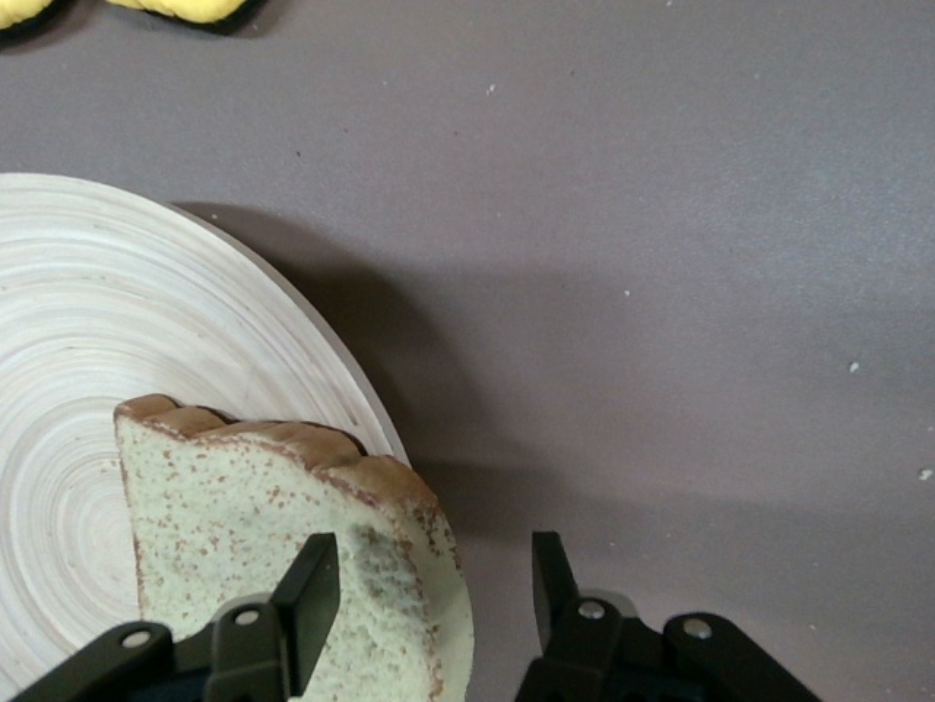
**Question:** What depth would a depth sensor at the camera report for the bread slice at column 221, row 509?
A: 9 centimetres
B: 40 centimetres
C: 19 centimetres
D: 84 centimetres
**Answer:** C

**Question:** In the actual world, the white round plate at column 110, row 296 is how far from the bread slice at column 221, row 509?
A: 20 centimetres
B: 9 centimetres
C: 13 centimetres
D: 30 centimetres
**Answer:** B

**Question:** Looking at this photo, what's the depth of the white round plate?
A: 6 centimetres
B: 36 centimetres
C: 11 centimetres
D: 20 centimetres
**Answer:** D

